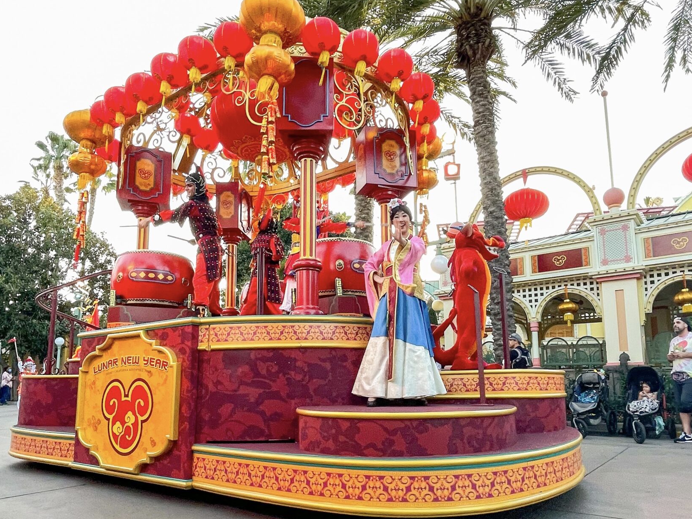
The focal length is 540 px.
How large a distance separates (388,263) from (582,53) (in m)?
11.0

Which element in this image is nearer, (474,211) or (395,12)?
(395,12)

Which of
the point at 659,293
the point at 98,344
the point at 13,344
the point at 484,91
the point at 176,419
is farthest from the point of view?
the point at 13,344

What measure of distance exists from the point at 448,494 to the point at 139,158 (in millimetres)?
6094

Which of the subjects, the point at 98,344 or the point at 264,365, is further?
the point at 98,344

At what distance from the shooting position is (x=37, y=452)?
19.5 feet

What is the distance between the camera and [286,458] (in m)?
3.74

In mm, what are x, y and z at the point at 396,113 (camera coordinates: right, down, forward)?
(613, -1769, 6496)

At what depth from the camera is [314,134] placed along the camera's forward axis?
559cm

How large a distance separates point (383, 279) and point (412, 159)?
93.3 inches

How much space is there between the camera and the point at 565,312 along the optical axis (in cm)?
2167

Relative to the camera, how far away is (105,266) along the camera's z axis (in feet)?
84.2

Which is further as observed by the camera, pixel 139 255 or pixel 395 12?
pixel 395 12

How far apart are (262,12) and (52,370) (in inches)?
217

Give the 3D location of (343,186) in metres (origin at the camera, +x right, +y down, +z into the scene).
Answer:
(-0.03, -1.20, 8.81)

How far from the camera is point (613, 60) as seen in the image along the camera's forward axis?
40.5 feet

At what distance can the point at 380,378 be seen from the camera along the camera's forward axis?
444cm

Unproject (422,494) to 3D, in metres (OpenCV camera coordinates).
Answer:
(0.49, 1.48, 3.37)

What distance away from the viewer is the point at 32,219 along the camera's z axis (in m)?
25.9

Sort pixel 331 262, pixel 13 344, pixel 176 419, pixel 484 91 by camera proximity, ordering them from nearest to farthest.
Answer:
1. pixel 176 419
2. pixel 331 262
3. pixel 484 91
4. pixel 13 344

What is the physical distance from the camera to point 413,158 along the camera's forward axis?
6745mm

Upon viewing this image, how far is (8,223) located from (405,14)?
21137 millimetres

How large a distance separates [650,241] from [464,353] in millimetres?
14938
